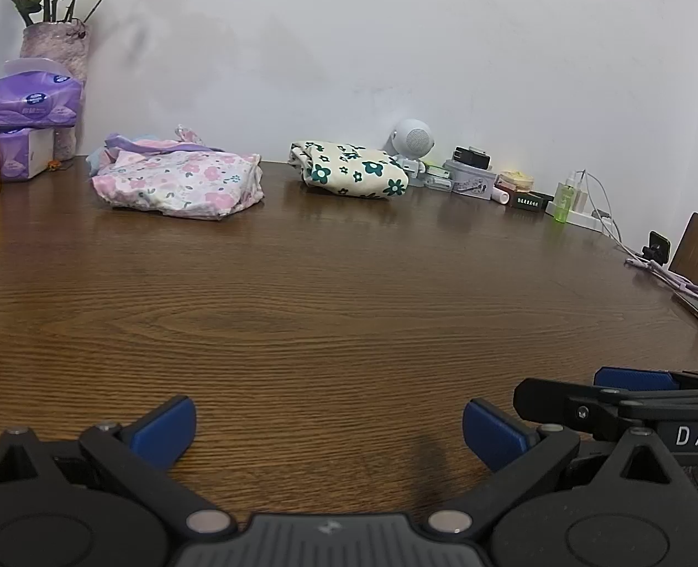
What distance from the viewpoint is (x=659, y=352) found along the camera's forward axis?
1.030 feet

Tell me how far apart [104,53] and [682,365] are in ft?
3.104

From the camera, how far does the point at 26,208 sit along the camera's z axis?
32.7 centimetres

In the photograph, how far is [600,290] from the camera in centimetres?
44.7

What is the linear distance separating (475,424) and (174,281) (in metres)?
0.206

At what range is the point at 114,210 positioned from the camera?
358 mm

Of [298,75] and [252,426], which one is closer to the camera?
[252,426]

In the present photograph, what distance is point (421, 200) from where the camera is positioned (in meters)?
0.665

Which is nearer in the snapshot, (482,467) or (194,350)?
(482,467)

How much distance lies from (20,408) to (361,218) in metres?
0.405

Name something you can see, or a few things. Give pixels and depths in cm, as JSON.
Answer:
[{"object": "pink floral garment", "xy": [179, 184], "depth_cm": 36.6}, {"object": "worktop", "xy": [331, 303], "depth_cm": 27.0}]

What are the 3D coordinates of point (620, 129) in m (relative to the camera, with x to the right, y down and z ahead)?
(0.829, -0.479, 0.991)

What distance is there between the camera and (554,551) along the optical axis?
47 mm

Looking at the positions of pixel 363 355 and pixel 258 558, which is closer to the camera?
pixel 258 558

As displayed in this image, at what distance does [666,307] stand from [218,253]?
58.9 cm

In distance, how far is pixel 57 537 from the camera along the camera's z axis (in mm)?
43

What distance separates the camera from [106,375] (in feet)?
0.527

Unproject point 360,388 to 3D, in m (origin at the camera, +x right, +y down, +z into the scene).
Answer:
(0.006, 0.051, 0.194)
